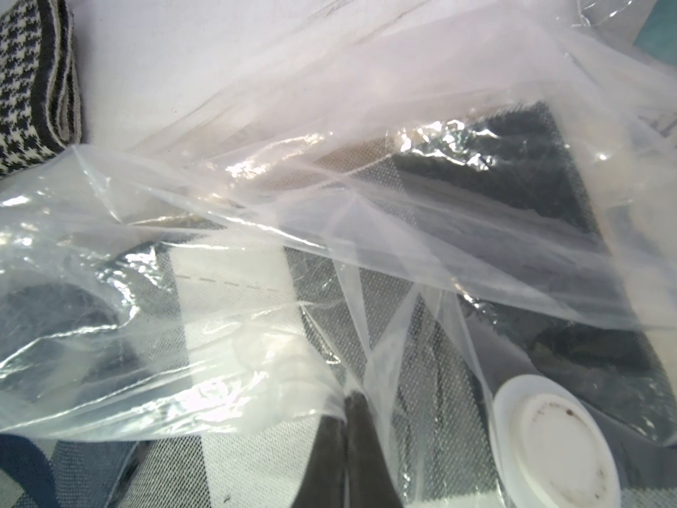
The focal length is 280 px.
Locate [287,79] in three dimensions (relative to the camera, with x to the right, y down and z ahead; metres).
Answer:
(-0.052, -0.168, 0.294)

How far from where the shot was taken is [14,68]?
0.331 metres

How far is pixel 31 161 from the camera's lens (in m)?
0.332

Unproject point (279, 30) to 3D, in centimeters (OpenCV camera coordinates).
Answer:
(-6.3, -22.5, 30.6)

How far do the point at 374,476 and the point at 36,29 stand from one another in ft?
1.749

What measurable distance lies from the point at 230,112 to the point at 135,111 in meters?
0.123

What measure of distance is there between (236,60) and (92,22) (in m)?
0.224

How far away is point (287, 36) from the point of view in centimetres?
30.2

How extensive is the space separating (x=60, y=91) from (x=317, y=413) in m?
0.427

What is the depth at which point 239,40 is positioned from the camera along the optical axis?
0.314 m

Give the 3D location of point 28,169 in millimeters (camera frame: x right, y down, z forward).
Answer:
(-355, -91, 331)

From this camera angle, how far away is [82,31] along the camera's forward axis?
14.41 inches

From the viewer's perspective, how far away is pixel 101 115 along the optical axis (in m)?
0.339

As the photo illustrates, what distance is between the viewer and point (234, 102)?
30.3 cm

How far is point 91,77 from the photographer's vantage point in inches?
13.83

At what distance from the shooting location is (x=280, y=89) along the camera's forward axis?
294 mm
